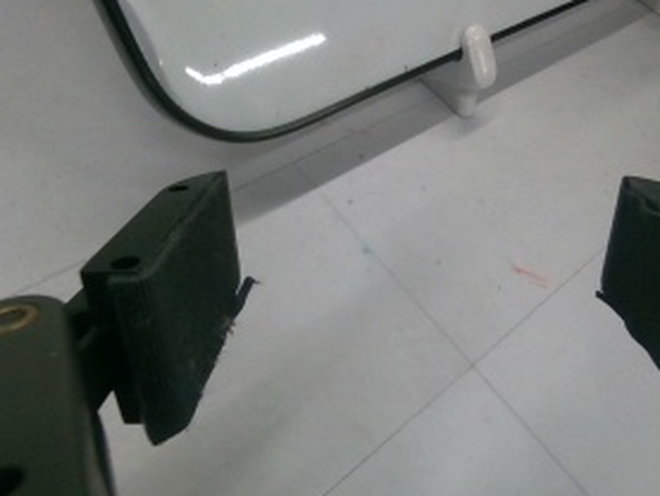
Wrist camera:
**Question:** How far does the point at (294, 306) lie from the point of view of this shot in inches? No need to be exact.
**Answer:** 6 in.

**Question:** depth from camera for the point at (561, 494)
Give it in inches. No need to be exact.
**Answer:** 5 in.

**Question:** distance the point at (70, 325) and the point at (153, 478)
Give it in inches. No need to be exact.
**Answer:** 3 in.

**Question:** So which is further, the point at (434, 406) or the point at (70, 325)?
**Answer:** The point at (434, 406).

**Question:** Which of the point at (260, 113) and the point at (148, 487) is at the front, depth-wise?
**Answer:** The point at (148, 487).

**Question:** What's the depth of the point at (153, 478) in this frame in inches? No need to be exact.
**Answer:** 5 in.

